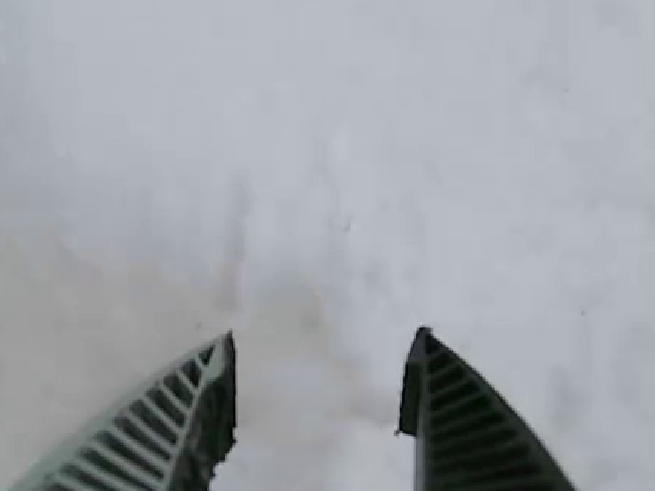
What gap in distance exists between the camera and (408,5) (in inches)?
5.64

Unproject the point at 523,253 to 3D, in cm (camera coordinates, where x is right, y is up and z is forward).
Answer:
(3.9, -0.2, 14.3)

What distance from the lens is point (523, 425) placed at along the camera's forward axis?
0.102 meters

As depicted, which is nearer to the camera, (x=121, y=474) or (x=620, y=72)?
(x=121, y=474)

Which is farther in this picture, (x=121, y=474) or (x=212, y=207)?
(x=212, y=207)

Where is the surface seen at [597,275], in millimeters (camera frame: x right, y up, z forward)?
(53, -6, 143)

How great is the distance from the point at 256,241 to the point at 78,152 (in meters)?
0.043

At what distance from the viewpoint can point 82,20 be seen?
0.479ft

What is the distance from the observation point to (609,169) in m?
0.142

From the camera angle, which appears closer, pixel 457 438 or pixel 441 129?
pixel 457 438

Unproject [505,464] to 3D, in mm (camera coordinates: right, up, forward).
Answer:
(24, -29, 96)

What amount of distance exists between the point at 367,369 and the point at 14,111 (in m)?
0.094

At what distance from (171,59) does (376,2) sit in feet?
0.146

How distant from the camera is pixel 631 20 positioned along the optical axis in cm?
14.2

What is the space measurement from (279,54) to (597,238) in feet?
0.244

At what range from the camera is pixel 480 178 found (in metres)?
0.143

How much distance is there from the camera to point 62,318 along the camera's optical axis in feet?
0.482

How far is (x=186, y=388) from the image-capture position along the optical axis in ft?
0.359

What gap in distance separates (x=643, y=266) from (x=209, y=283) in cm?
8.7

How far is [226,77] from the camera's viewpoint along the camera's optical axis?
14.5 centimetres

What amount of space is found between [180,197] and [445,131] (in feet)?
0.187
